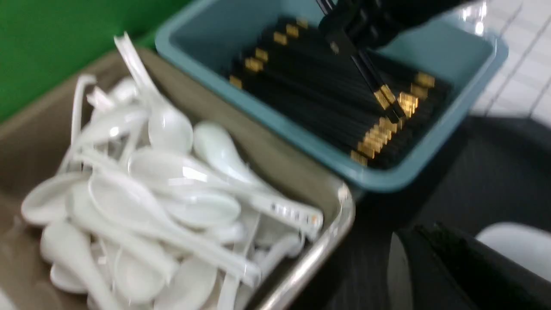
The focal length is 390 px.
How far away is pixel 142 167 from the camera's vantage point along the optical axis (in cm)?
35.1

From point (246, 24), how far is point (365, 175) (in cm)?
29.4

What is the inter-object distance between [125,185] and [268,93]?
20.2 cm

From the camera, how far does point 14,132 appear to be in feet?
1.25

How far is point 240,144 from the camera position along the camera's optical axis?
1.220 feet

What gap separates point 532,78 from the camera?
0.48 m

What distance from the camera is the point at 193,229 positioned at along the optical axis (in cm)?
33.2

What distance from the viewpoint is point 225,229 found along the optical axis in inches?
12.72

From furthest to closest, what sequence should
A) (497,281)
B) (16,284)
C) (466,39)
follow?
1. (466,39)
2. (16,284)
3. (497,281)

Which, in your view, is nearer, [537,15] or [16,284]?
[16,284]

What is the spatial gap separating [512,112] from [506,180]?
9.0 cm

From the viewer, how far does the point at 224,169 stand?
36.0cm

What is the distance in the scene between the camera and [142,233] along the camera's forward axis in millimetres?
322

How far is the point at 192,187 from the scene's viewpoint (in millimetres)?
347

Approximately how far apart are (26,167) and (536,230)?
508 millimetres

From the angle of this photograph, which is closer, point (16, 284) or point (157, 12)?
point (16, 284)

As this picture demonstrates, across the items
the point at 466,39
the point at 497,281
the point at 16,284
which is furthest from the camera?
the point at 466,39

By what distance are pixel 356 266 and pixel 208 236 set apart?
14.5 cm

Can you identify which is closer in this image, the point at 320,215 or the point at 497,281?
the point at 497,281

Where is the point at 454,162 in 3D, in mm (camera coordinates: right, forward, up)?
(191, 419, -3)

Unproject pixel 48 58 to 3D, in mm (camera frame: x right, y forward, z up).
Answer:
(-235, 401, 104)

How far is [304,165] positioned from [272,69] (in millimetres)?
194

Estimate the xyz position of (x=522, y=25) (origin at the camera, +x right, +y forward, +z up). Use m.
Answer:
(0.329, 0.523, 0.181)
